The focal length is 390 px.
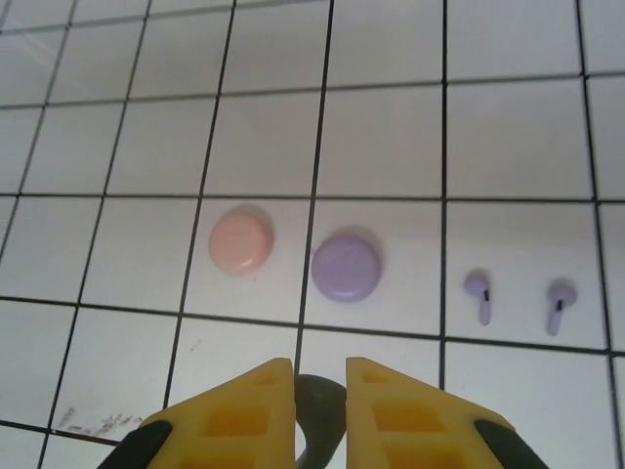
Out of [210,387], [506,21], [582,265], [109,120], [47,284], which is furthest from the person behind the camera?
[109,120]

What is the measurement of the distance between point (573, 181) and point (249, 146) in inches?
9.85

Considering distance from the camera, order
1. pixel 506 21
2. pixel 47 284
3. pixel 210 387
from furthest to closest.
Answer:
1. pixel 47 284
2. pixel 506 21
3. pixel 210 387

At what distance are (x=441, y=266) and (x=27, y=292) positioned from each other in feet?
1.174

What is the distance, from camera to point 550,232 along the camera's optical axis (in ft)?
0.865

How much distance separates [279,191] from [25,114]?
1.002ft

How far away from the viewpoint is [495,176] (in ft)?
0.924

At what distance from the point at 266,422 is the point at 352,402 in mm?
17

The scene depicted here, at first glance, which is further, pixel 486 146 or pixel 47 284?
pixel 47 284

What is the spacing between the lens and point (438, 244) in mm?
278

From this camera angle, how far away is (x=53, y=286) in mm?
341

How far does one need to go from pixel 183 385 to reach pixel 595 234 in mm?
313

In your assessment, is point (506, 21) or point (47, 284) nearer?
point (506, 21)

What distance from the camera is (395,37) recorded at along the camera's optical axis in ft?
1.085

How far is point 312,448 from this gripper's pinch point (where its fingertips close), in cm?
1.7

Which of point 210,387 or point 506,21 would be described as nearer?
point 210,387

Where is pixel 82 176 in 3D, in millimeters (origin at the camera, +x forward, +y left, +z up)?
(367, 220, 60)

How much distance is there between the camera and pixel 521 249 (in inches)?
10.42

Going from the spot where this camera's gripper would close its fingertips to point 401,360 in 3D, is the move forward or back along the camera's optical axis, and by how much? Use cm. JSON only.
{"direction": "forward", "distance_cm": 17.0}

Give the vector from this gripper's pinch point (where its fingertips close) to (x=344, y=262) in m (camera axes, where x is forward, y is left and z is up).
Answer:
(0.175, -0.020, 0.018)

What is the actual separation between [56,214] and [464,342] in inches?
14.63

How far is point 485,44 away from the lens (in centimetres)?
31.1

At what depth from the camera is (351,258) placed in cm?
26.8

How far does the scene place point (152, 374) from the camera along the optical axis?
0.299 metres

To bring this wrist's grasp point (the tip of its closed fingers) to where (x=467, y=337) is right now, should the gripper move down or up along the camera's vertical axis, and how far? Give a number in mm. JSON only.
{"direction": "down", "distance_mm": 32}

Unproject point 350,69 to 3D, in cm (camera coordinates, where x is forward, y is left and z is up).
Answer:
(33.2, -3.3, 14.6)

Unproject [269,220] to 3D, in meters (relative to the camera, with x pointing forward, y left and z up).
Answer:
(0.312, 0.035, 0.015)
